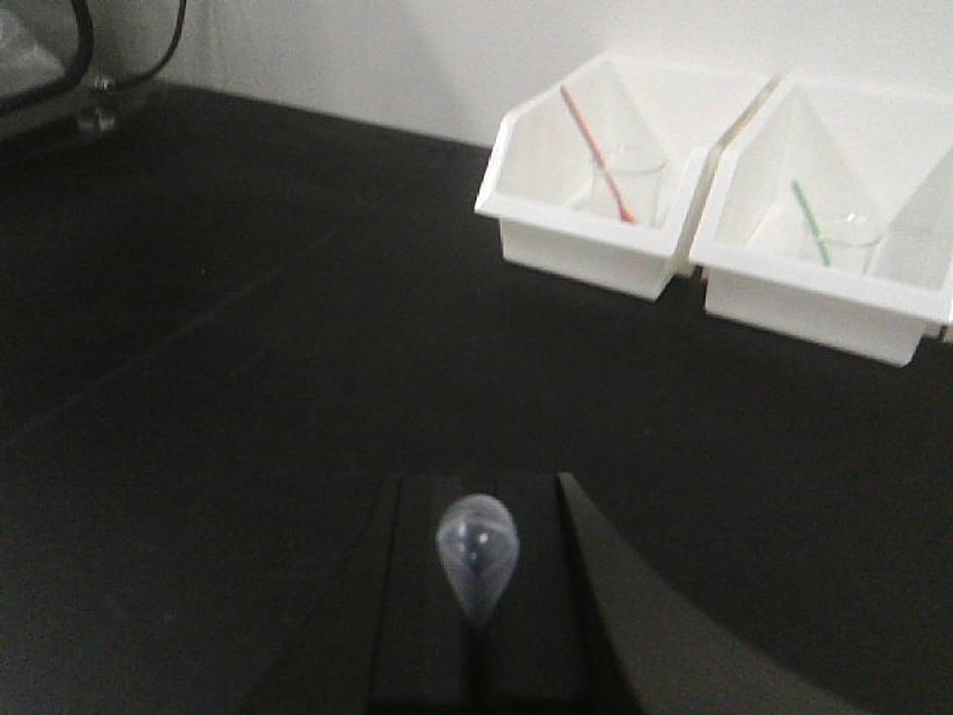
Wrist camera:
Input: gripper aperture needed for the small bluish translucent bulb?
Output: Somewhere near 1.1 cm.
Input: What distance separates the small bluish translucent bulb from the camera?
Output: Around 9.4 cm.
